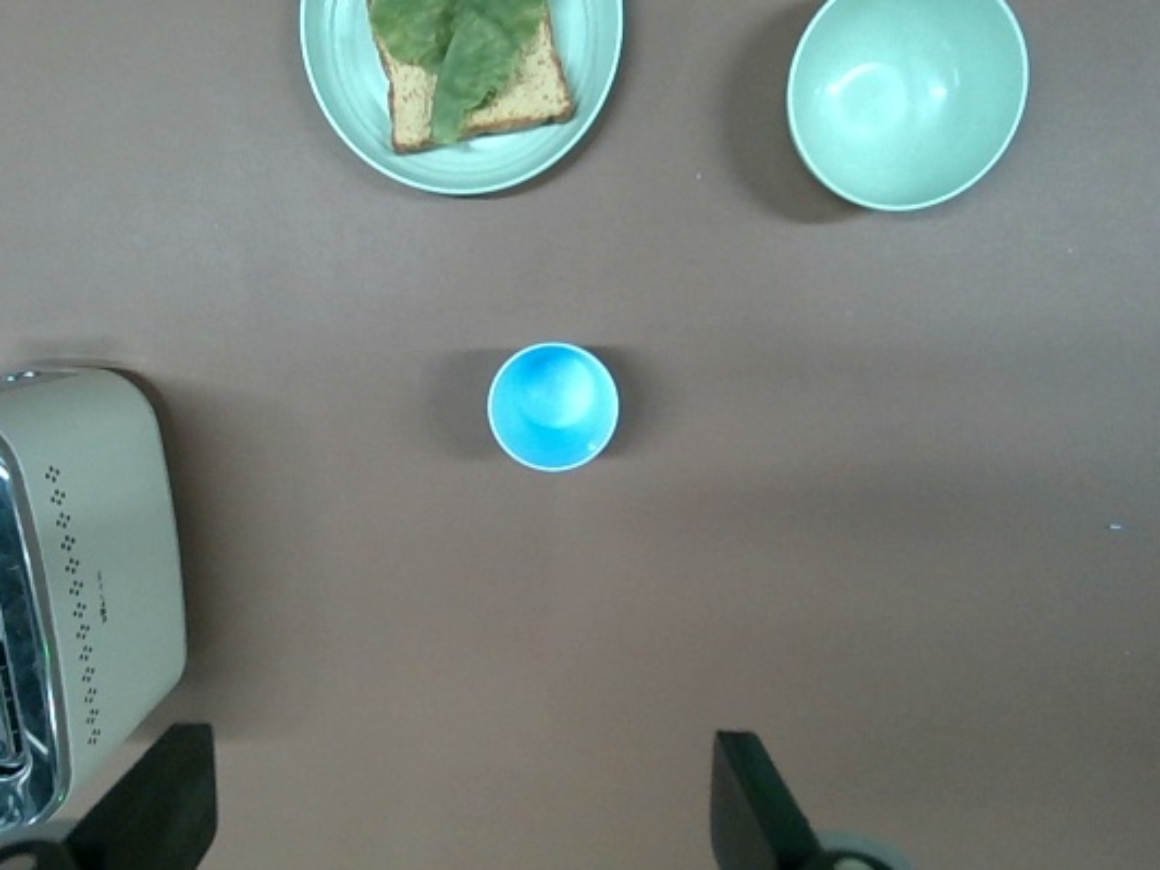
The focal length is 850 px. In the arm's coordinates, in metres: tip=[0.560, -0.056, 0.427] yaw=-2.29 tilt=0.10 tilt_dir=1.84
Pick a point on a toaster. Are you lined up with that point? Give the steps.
Toaster: pixel (5, 496)
Spot straight below the gripper: (535, 451)
Gap right in the image ≈ -0.268 m
Gap up in the image ≈ 0.001 m
Image right, in the arm's axes = (cos(yaw), sin(yaw)) = (cos(-2.29), sin(-2.29)) = (-0.659, -0.752)
Image up, in the arm's axes = (-sin(yaw), cos(yaw)) = (0.752, -0.659)
Move = gap right * image right + gap up * image up = -0.268 * (-0.659, -0.752) + 0.001 * (0.752, -0.659) = (0.177, 0.201) m
Goal = tip + move = (0.560, -0.056) + (0.177, 0.201) = (0.737, 0.145) m
Distance to move = sqrt(0.177^2 + 0.201^2) = 0.268 m
Lined up (within 0.02 m)? 0.268 >= 0.02, so no
